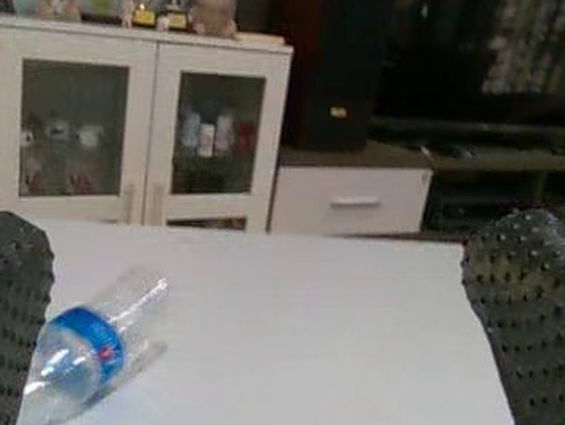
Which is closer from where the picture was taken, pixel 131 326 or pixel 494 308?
pixel 494 308

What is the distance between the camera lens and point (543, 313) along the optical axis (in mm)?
87

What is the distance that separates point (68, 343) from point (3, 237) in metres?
0.290

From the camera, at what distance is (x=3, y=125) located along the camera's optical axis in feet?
3.846

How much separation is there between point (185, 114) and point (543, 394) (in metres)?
1.320

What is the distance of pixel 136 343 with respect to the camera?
43.9cm

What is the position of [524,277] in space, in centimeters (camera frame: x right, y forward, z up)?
(3.3, 9.2, -0.9)

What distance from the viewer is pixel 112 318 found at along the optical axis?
394 millimetres

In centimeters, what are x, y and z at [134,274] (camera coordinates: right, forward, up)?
(-10.7, 45.6, -4.5)

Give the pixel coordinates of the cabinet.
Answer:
(125, 120)

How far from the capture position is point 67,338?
0.354 metres

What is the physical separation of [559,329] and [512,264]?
13 mm

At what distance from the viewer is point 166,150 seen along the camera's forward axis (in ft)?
4.416

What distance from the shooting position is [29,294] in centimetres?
8.8

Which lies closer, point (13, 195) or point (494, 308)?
point (494, 308)

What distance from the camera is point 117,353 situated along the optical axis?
0.371 meters

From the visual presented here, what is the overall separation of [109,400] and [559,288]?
0.336 metres
